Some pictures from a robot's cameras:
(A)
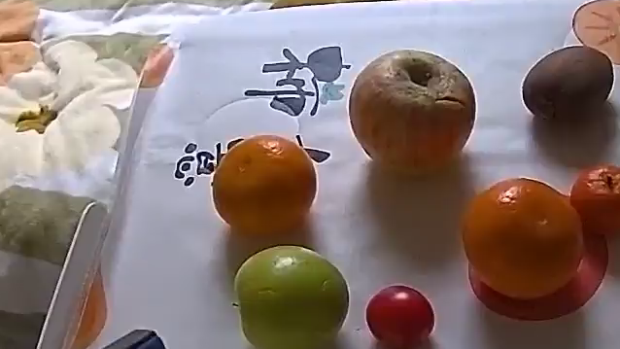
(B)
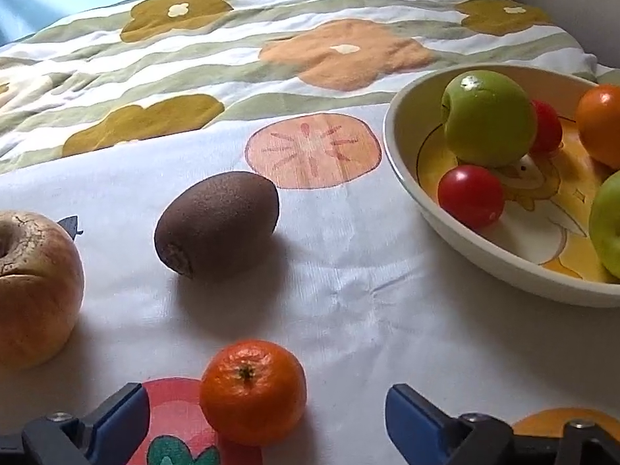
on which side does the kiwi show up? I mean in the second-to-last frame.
right

